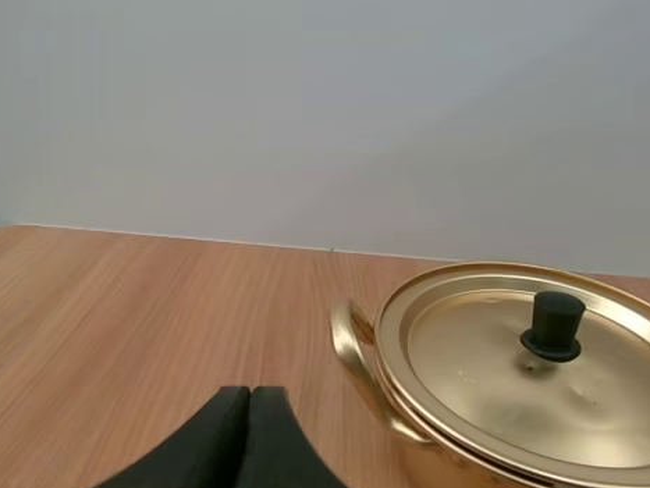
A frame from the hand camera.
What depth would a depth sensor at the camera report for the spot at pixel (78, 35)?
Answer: 44.0 centimeters
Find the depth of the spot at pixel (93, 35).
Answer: 44.0 centimeters
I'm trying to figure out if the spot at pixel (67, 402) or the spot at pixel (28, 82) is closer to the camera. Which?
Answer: the spot at pixel (67, 402)
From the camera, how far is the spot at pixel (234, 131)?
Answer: 46.8 centimeters
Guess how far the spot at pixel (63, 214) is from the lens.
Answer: 51.7 centimeters
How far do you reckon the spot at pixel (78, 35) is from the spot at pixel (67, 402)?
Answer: 29.8 centimeters
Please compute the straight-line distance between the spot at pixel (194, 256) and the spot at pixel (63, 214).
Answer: 14.7 centimeters
